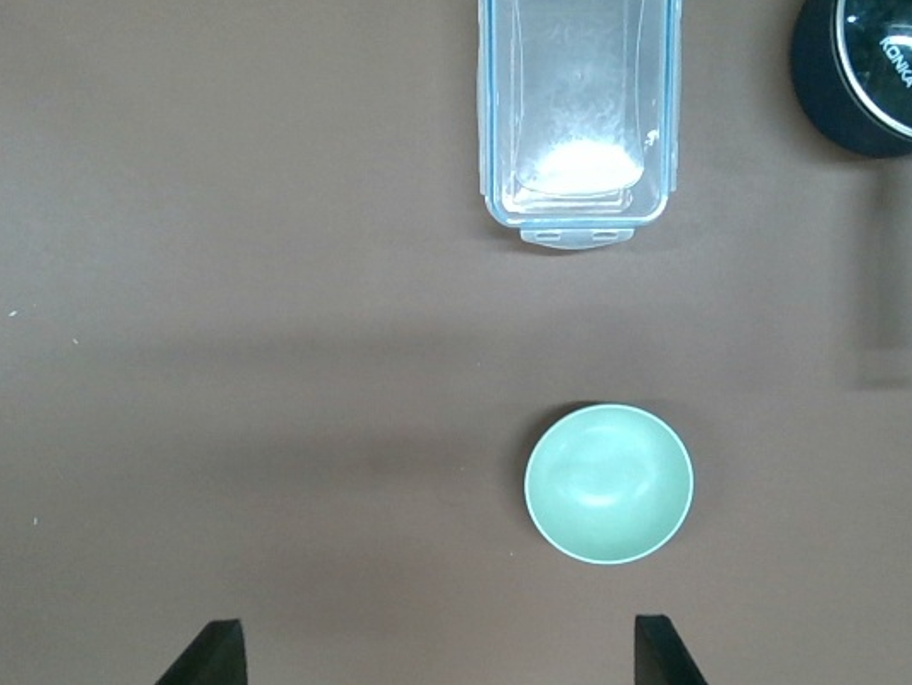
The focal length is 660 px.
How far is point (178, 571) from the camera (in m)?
0.614
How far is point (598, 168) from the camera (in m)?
0.507
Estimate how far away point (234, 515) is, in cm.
60.2
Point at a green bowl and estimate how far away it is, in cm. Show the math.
Location: (610, 470)
Endpoints: (525, 484), (692, 484)
Size in pixels = 692 - 525 = 167 px
Real size ~ 13.8 cm
Distance from the camera = focal length * real size / size in pixels = 660 * 13.8 / 167 = 54.5 cm
